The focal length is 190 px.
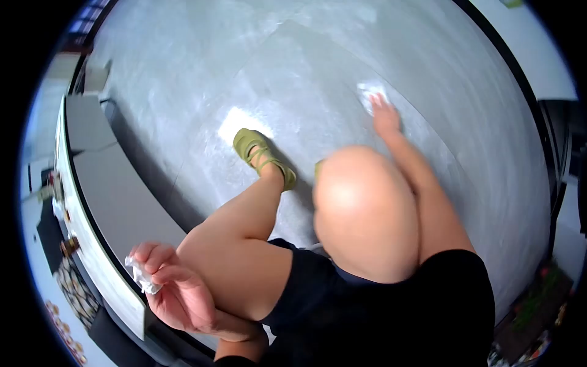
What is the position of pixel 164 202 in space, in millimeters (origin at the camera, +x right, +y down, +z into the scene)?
(-651, 54, 676)

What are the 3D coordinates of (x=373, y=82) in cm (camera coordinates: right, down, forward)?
(21.3, -34.3, 49.7)

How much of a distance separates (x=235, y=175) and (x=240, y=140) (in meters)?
0.141

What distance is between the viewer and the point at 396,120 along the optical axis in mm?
441

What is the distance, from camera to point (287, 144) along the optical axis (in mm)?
582

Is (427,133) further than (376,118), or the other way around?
(427,133)

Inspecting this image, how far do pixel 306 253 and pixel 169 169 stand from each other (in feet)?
2.263

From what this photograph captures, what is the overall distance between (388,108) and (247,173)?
0.501 m

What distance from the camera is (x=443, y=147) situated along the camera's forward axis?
53.2 cm

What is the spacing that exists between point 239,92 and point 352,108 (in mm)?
385

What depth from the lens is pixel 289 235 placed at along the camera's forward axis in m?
0.667

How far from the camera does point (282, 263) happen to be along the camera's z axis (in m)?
0.290

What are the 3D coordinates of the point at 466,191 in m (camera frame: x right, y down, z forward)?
(0.646, 0.006, 0.554)

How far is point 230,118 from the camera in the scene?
0.581 m

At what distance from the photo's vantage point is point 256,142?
21.06 inches

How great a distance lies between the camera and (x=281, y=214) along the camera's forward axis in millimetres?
642

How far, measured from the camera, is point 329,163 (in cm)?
19.8

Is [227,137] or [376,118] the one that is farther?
[227,137]

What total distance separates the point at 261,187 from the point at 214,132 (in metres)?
0.338

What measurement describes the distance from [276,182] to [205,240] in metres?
0.277

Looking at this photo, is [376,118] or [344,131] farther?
[344,131]
